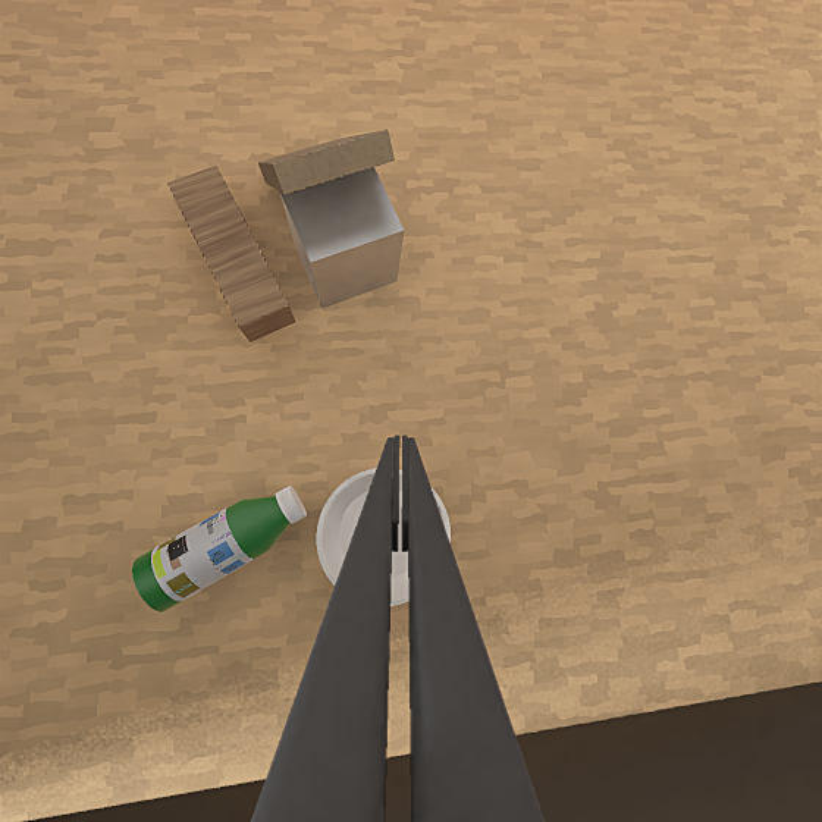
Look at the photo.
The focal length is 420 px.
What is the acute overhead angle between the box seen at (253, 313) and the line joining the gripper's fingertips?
approx. 62 degrees
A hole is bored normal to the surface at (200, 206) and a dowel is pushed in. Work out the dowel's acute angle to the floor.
approx. 90 degrees
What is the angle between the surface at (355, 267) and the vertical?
approx. 0 degrees
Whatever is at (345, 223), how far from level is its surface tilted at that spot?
approx. 0 degrees
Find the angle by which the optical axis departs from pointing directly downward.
approx. 12 degrees
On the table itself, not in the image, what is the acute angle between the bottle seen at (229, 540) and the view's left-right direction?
approx. 30 degrees
